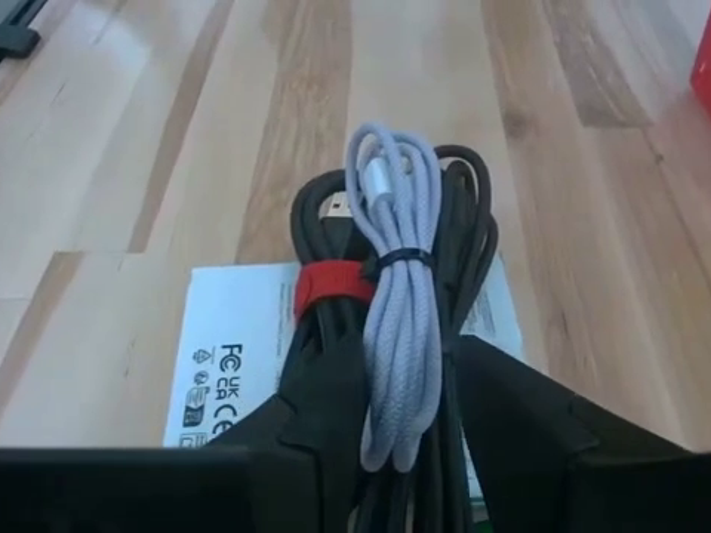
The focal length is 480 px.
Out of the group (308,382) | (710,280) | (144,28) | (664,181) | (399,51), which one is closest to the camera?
(308,382)

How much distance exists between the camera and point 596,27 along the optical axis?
0.32 m

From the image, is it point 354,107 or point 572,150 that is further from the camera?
point 354,107

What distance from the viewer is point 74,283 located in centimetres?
22.0

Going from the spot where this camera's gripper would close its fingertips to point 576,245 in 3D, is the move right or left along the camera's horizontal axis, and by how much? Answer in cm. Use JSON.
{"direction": "right", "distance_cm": 9.0}

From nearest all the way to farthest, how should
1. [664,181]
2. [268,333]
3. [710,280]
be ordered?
1. [268,333]
2. [710,280]
3. [664,181]

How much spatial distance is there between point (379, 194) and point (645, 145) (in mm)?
191

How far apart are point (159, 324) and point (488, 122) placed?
20.1 centimetres

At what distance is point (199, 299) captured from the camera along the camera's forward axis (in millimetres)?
173

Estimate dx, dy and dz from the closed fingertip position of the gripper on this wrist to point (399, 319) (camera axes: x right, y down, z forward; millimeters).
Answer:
(-2, -7, 7)

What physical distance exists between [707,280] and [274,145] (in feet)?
0.72

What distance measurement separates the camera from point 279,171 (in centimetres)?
25.4

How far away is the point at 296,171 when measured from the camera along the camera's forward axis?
25.4cm

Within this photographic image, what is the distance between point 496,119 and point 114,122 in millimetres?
221

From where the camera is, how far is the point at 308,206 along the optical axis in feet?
0.56

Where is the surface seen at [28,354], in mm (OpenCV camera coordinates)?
(-136, 37, 201)

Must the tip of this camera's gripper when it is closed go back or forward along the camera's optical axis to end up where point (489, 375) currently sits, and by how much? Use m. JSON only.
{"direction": "back", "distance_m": 0.025}

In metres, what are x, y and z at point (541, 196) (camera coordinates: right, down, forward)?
(0.093, -0.035, 0.238)

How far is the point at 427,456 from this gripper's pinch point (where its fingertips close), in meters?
0.03

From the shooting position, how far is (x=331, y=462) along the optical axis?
2.55 inches

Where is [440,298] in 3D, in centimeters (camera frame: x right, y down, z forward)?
(2.5, 0.9, 14.1)

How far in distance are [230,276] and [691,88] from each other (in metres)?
0.29

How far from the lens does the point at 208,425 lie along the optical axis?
0.15 meters

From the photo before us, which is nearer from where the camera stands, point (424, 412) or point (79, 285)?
point (424, 412)

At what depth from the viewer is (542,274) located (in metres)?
0.21

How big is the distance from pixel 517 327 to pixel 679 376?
7.9cm
